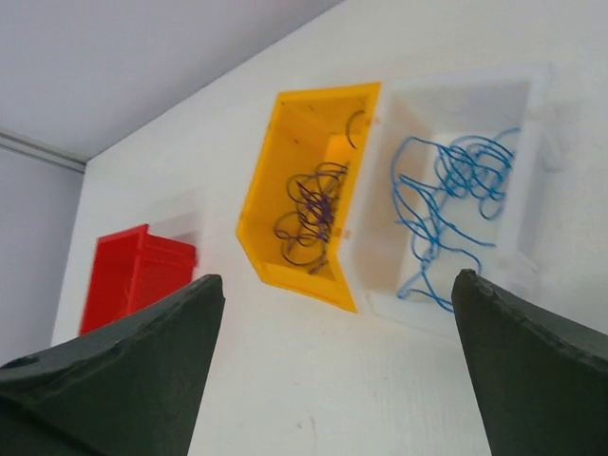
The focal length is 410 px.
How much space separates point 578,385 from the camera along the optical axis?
0.068 m

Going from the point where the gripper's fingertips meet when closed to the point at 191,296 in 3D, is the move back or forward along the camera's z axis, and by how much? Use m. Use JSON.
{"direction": "back", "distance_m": 0.027}

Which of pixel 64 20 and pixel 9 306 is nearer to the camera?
pixel 64 20

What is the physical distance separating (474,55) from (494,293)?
31.3cm

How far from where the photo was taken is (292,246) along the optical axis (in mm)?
405

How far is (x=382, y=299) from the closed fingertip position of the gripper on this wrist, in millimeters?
164

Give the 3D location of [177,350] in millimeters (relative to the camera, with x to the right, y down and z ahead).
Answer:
(-33, 32, 110)

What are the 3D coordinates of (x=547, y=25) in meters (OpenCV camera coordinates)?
(0.199, -0.166, 0.316)

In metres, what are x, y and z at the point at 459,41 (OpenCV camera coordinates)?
(0.144, -0.174, 0.368)

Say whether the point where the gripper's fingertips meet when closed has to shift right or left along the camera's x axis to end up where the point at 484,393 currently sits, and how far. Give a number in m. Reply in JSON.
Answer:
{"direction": "right", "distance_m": 0.041}

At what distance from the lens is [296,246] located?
0.405 m

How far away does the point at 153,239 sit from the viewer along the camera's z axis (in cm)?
50.6

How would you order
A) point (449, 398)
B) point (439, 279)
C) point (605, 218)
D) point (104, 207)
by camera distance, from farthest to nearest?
point (104, 207), point (439, 279), point (449, 398), point (605, 218)

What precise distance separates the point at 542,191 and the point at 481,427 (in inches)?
6.89

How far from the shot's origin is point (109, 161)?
0.810m

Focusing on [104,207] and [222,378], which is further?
[104,207]

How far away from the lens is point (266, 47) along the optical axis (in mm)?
582

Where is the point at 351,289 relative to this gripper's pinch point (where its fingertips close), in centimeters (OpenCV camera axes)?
(2.5, 2.9, 16.0)

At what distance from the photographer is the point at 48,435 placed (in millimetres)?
64

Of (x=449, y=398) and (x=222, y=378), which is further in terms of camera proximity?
(x=222, y=378)

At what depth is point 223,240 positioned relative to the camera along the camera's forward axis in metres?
0.519

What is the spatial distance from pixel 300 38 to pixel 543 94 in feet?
1.213

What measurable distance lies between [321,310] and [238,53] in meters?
0.403

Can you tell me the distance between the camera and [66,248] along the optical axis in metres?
0.867

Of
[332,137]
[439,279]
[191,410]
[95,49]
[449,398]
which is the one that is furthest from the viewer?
[95,49]

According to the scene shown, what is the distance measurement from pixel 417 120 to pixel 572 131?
115 mm

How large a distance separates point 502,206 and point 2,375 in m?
0.309
